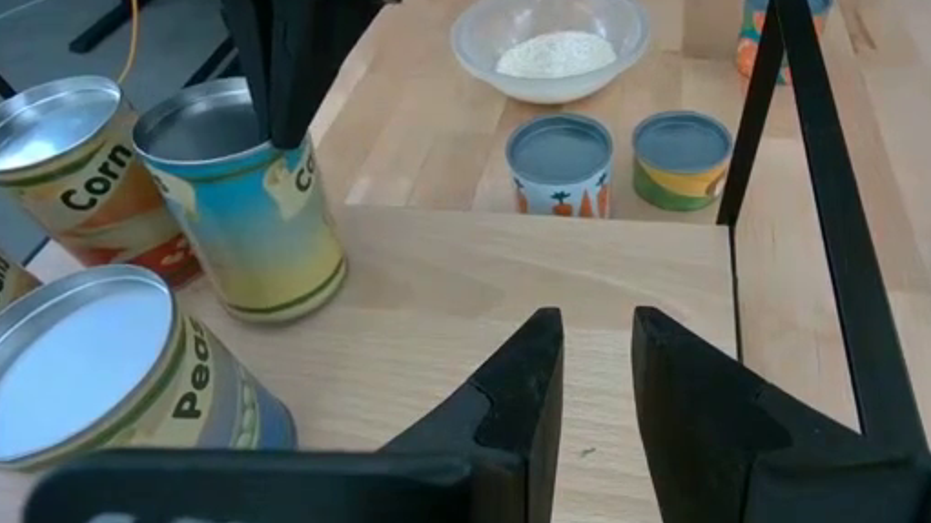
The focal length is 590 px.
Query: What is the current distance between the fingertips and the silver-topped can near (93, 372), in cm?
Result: The fingertips are 16.3 cm from the silver-topped can near (93, 372).
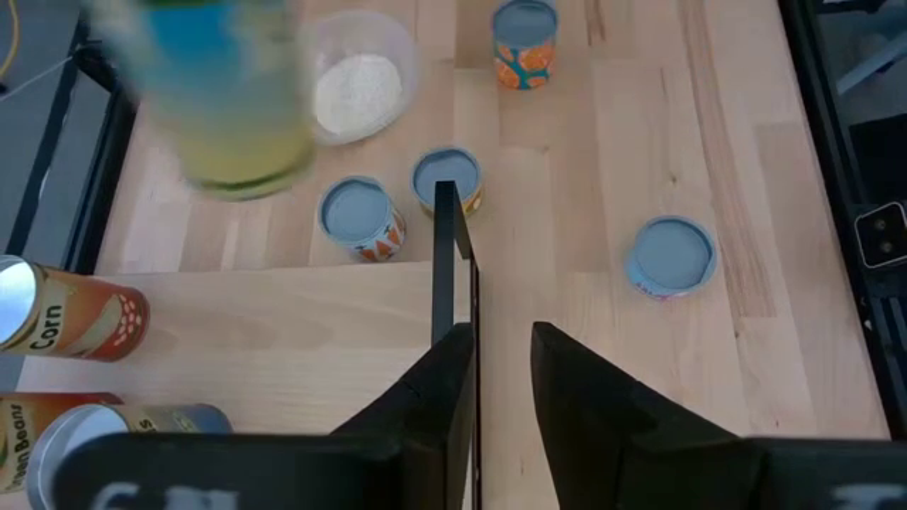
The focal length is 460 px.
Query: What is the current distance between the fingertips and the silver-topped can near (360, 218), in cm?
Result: The fingertips are 30.3 cm from the silver-topped can near (360, 218).
